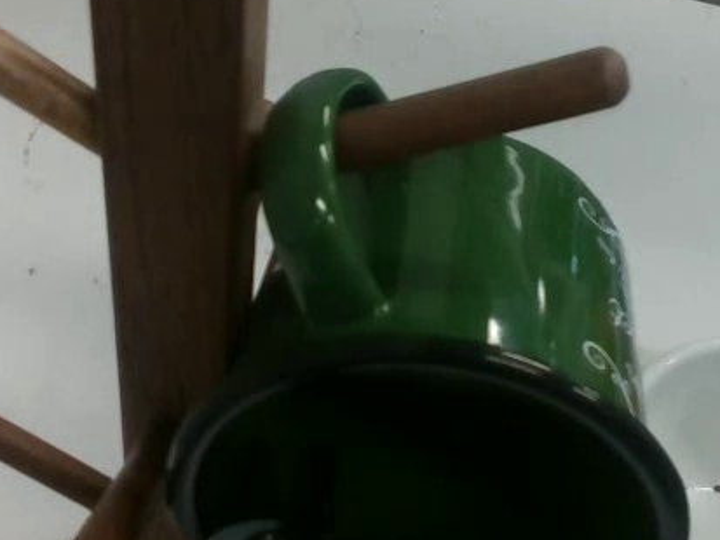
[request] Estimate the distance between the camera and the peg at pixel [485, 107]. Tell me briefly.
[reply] Around 15.8 centimeters.
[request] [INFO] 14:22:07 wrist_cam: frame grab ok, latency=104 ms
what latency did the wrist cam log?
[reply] 104 ms
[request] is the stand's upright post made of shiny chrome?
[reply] No, the upright post looks like brown wood.
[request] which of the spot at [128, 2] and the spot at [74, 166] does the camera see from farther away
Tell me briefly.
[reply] The spot at [74, 166] is the more distant one.
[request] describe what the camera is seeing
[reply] A glossy green mug with a dark rim hangs by its handle from a wooden peg stand, with a white surface behind it and part of a white round item at the right edge.
